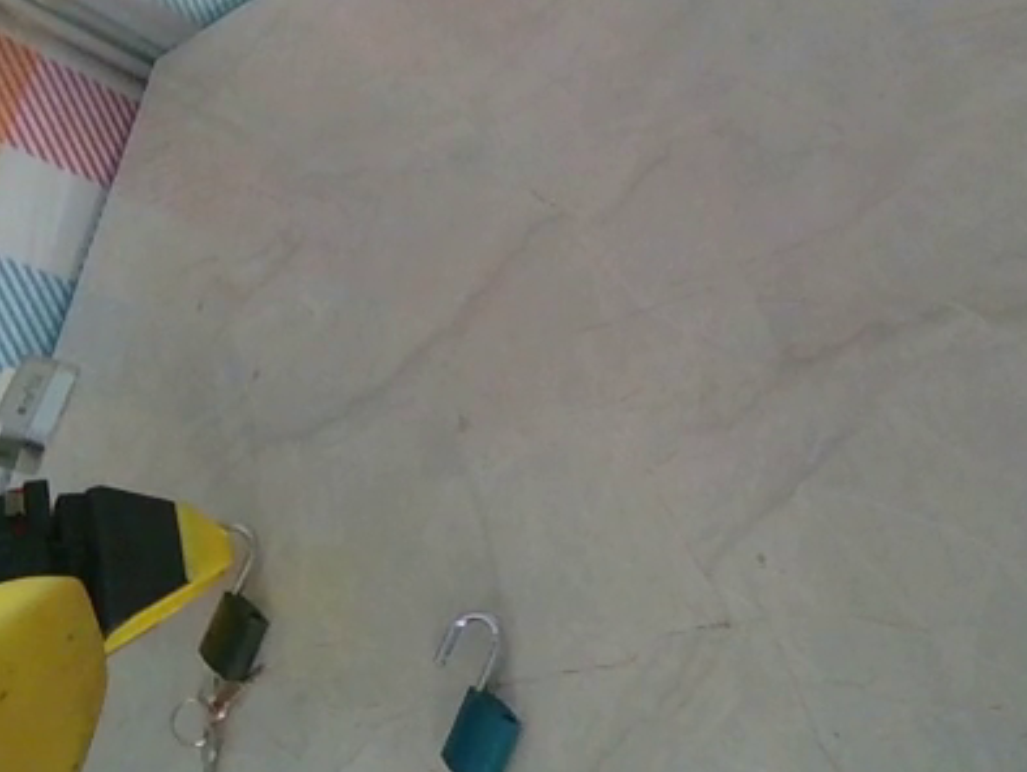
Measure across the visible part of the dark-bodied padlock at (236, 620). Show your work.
Real size ≈ 5.9 cm
Endpoints: (222, 680), (255, 549)
Size in the image = √((255 - 222)² + (680 - 549)²) = 135 px
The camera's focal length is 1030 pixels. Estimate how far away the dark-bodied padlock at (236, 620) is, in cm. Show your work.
Distance = focal length · real size / size in the image = 1030 · 5.9 / 135 = 45.0 cm
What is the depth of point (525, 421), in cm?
39.3
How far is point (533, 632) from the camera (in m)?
0.349
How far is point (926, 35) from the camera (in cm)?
33.5
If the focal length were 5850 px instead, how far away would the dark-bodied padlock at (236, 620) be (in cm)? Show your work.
Distance = focal length · real size / size in the image = 5850 · 5.9 / 135 = 255.7 cm
